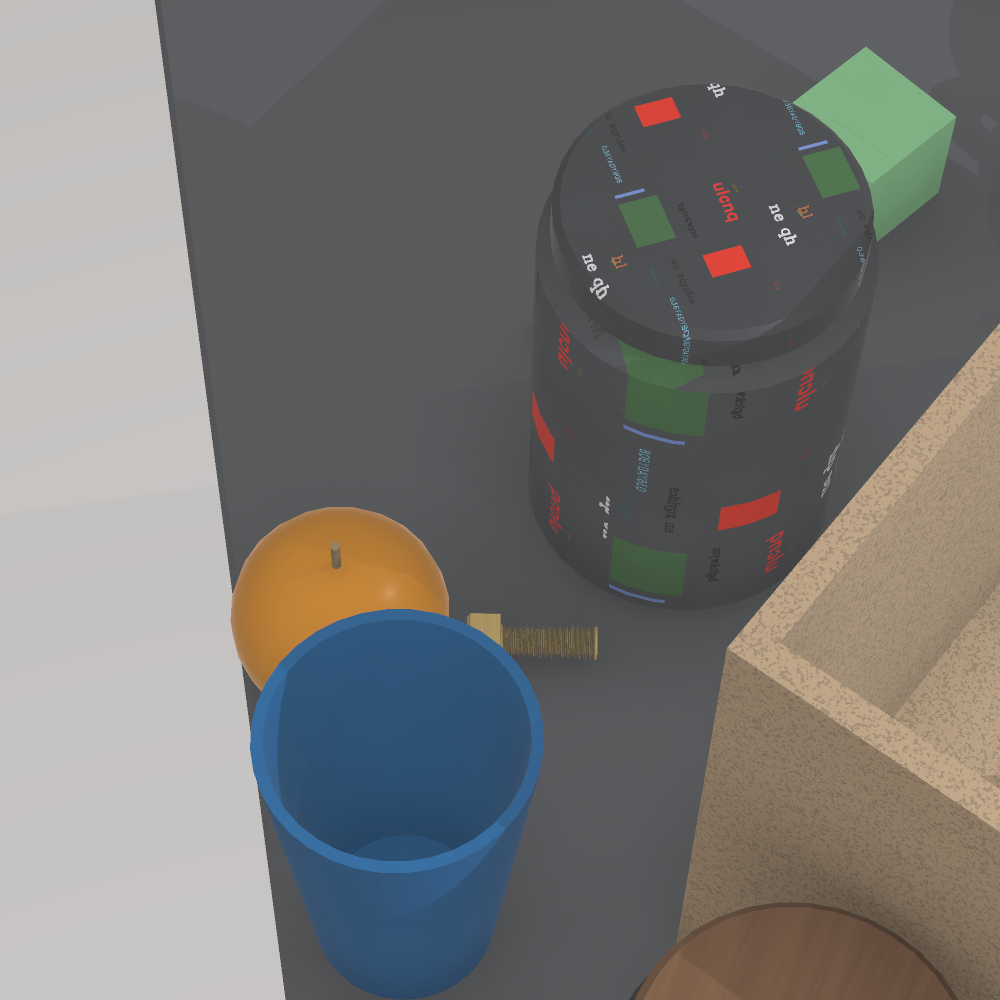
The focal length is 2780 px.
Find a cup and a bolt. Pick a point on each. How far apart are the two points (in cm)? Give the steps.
Cup: at (399, 784), depth ≈ 74.2 cm
Bolt: at (536, 638), depth ≈ 78.8 cm
Offset across the image ≈ 5.2 cm
Depth offset = 78.8 − 74.2 = 4.6 cm
Total distance = √(offset across the image² + depth offset²) = √(5.2² + 4.6²) = 6.9 cm
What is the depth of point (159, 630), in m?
1.526
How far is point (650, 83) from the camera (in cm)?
90.7
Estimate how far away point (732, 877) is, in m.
0.693
